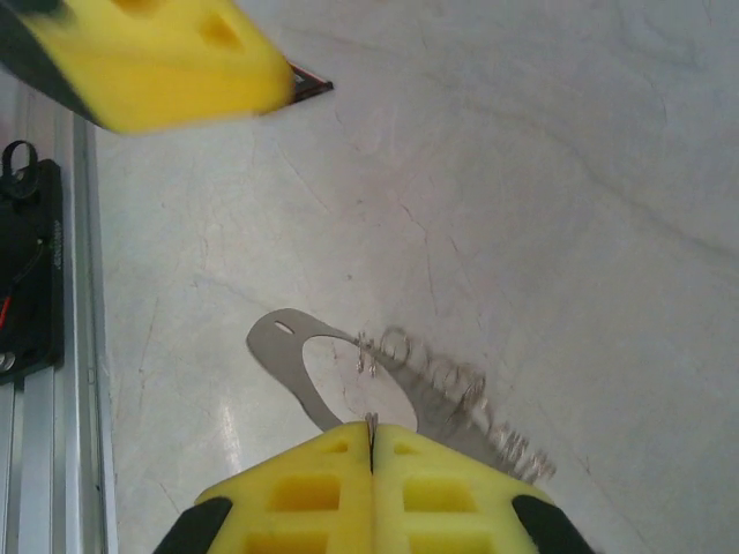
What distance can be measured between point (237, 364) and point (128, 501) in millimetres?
98

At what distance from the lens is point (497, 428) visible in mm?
244

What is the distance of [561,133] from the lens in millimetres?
321

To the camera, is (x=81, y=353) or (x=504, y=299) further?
(x=81, y=353)

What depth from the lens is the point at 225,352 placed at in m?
0.293

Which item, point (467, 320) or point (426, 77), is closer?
point (467, 320)

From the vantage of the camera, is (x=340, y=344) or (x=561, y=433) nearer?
(x=561, y=433)

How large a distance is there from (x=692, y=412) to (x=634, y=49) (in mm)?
272

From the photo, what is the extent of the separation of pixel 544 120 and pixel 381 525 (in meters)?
0.334

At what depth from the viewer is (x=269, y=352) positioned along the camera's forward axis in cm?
28.8

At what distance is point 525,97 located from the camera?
0.341 metres

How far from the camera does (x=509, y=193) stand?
12.09 inches

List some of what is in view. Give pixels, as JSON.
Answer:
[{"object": "keyring", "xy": [303, 360]}]

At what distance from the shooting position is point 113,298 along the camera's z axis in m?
0.329

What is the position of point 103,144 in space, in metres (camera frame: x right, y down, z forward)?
(-0.235, -0.121, 0.406)

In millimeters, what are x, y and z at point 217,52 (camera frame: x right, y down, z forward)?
(-25, -38, 75)

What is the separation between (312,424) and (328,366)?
0.035 meters

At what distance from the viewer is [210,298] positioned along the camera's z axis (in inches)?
12.34
